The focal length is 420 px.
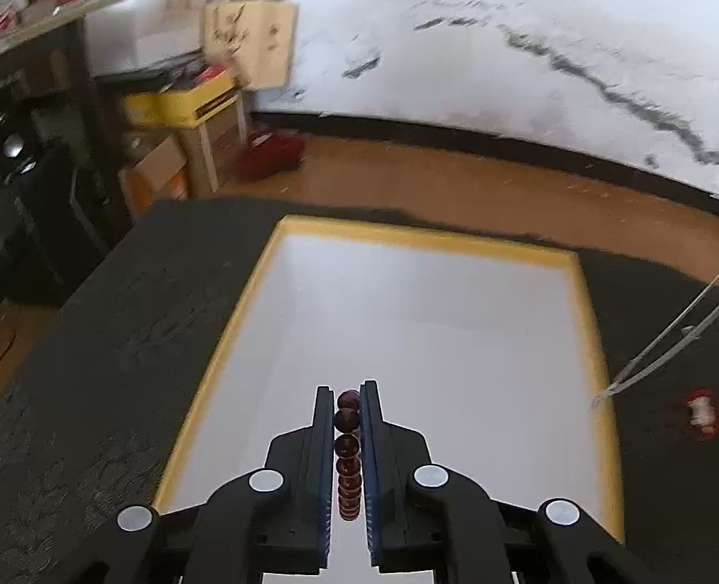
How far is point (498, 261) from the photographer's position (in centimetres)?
32.8

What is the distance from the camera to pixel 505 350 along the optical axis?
0.374 metres

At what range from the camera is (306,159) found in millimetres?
1518

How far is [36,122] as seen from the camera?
724mm

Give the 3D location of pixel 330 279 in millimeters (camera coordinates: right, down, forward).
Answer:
(-26, -11, 377)

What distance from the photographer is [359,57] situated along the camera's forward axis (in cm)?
139.2

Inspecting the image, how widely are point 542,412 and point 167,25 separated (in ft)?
4.465

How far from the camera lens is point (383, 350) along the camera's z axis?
0.375 meters

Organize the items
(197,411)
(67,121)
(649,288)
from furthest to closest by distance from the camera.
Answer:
(67,121) → (649,288) → (197,411)

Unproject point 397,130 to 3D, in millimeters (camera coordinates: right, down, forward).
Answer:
(155, -635, 1570)

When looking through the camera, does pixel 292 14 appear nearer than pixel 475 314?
No

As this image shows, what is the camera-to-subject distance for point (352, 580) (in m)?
0.239

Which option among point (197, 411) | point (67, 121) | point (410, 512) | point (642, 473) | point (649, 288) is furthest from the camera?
point (67, 121)

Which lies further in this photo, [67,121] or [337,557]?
[67,121]

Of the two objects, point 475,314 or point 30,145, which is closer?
point 475,314

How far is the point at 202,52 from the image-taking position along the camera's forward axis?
1.274 m

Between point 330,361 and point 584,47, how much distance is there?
1492 mm

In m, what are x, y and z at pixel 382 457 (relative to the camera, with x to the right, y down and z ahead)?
(0.005, 0.036, 0.086)

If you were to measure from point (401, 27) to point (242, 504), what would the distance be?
1.573 m

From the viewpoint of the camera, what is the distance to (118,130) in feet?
3.762

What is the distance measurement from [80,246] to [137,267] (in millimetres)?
653

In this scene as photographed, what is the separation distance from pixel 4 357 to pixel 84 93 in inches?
29.83

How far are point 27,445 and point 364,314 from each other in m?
0.356
